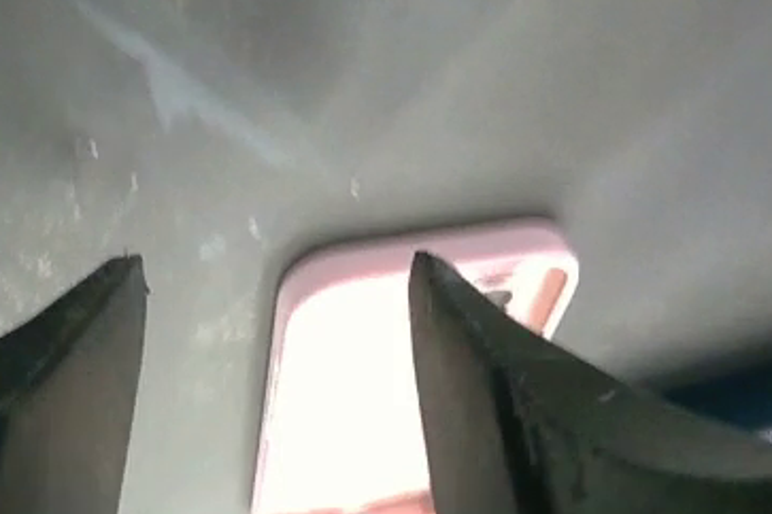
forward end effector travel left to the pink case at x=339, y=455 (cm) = 2.3
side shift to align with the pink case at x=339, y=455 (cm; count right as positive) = 2.2
